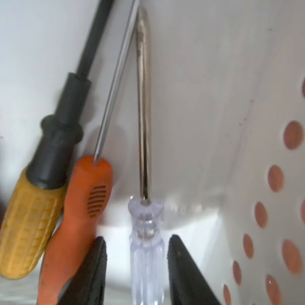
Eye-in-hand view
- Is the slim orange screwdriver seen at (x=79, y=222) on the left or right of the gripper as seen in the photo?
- left
